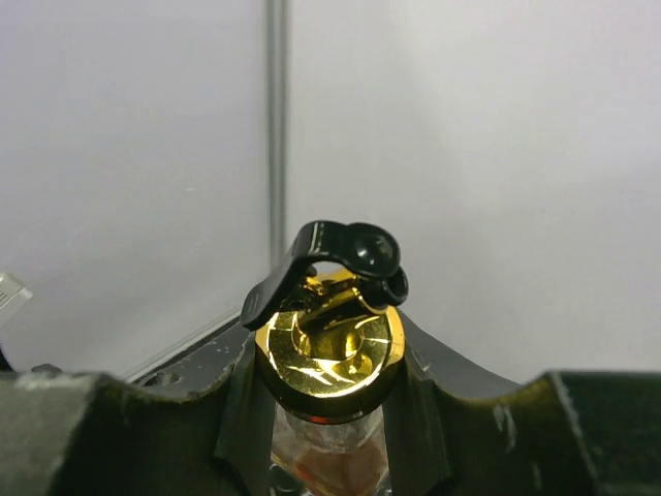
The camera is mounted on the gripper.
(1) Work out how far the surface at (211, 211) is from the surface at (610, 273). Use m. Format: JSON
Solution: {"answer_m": 0.63}
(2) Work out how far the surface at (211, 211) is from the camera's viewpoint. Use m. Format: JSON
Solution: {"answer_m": 0.74}
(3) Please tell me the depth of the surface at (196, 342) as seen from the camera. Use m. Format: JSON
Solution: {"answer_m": 0.78}
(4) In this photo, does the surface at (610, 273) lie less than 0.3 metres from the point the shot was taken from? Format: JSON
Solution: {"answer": false}
